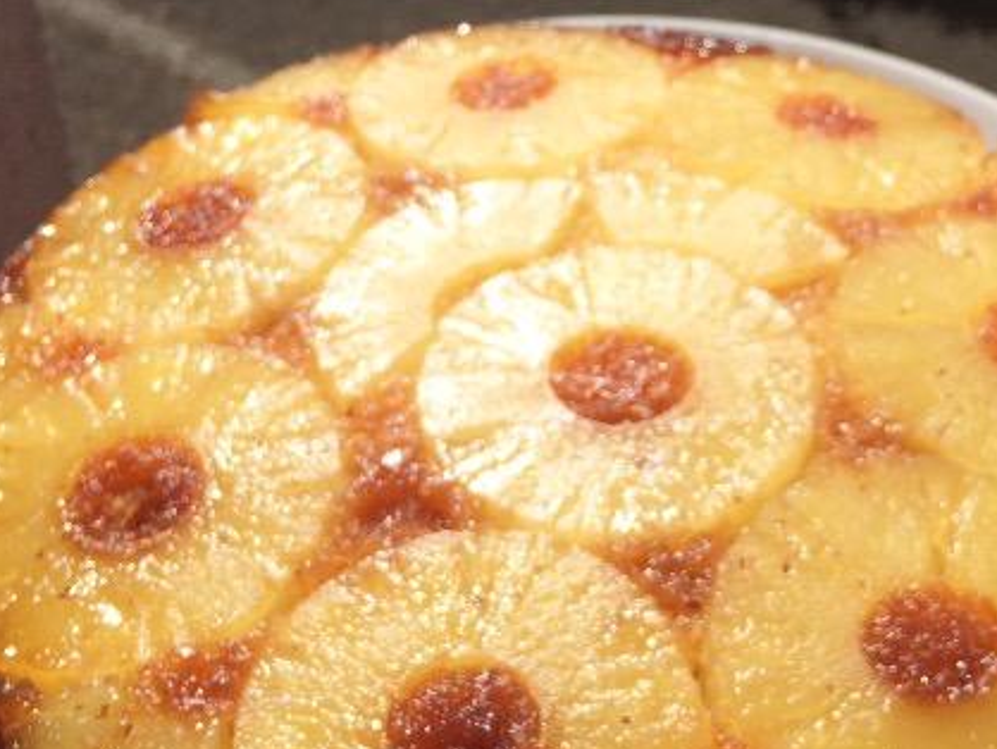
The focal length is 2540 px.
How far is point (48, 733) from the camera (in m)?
0.44
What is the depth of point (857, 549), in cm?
45.3
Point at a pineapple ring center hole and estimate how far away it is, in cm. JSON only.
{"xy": [463, 728], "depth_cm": 42.9}
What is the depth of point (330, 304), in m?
0.50
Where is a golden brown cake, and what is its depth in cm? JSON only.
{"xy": [583, 523], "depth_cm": 46.1}
